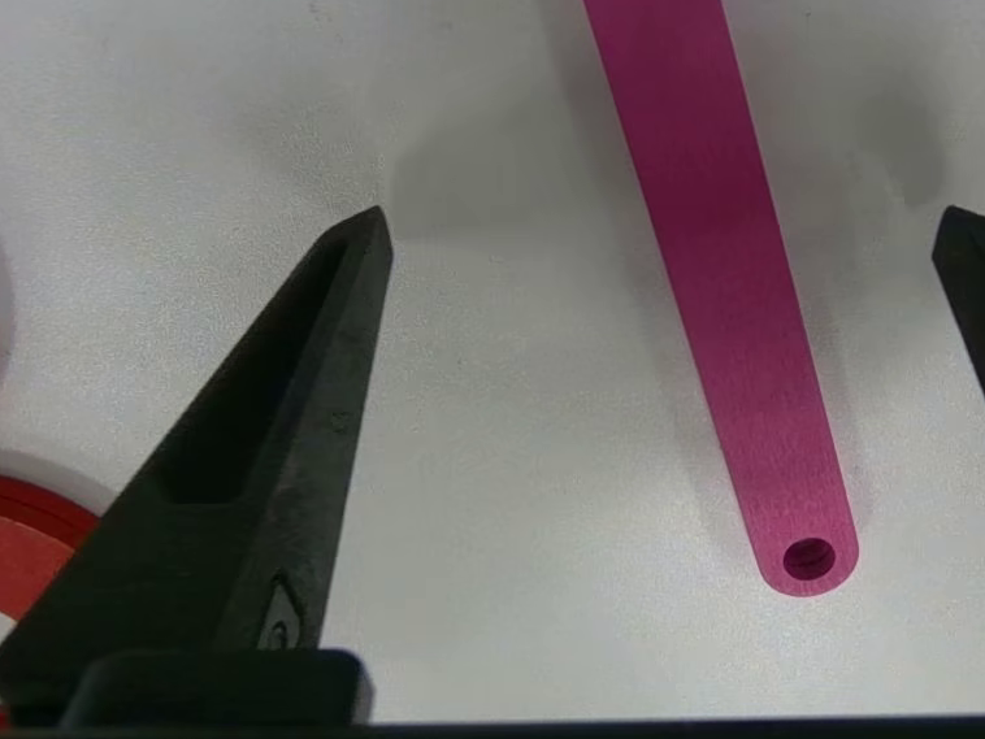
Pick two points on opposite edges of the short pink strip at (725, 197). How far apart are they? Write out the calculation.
Real size ≈ 1.8 cm
Opposite edges: (649, 217), (770, 186)
Size in the image = √((770 - 649)² + (217 - 186)²) = 125 px
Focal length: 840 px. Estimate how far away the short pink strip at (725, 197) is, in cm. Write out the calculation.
Depth = focal length × real size / size in the image = 840 × 1.8 / 125 = 12.1 cm
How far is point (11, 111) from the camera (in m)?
0.12
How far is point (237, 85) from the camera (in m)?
0.12
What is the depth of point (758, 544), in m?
0.14
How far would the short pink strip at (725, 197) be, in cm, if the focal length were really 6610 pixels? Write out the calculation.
Depth = focal length × real size / size in the image = 6610 × 1.8 / 125 = 95.2 cm
